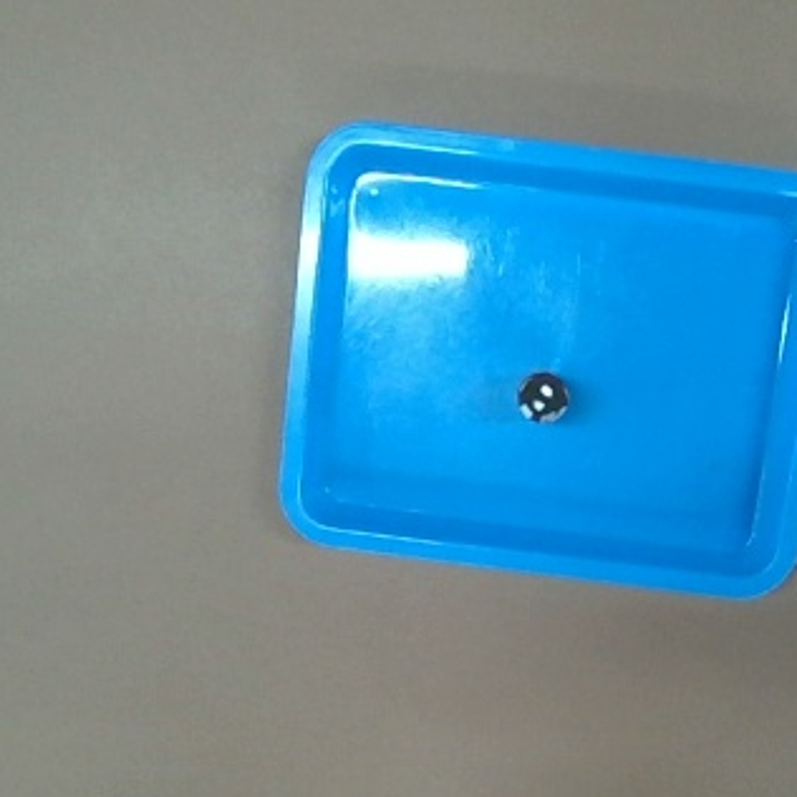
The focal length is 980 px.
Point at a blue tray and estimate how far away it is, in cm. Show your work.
Position in the image: (467, 263)
Endpoints: (533, 572), (586, 146)
Span in pixels = sqrt((586 - 533)^2 + (572 - 146)^2) = 429 px
True span: about 26.4 cm
Depth = focal length * true span / span in pixels = 980 * 26.4 / 429 = 60.3 cm
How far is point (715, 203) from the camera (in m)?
0.607
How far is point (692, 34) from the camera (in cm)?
59.9
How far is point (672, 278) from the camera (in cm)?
62.3
